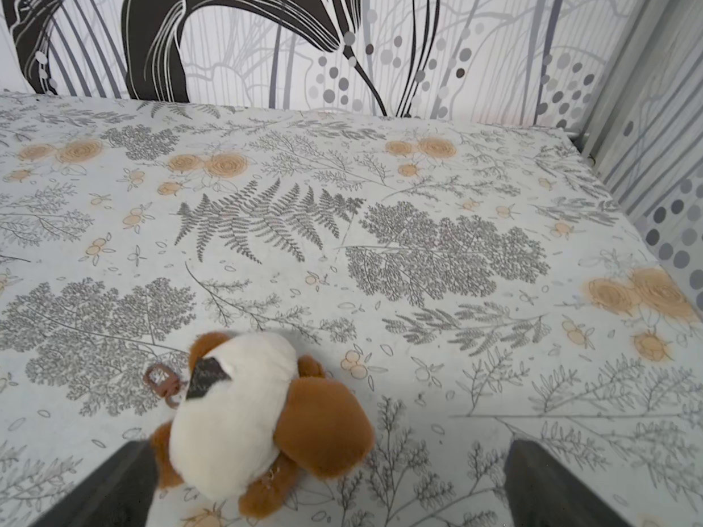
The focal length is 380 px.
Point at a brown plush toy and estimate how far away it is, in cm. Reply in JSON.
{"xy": [265, 420], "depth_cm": 16.7}
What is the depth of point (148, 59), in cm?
43.8
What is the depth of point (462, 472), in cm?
18.6
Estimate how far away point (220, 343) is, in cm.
21.4
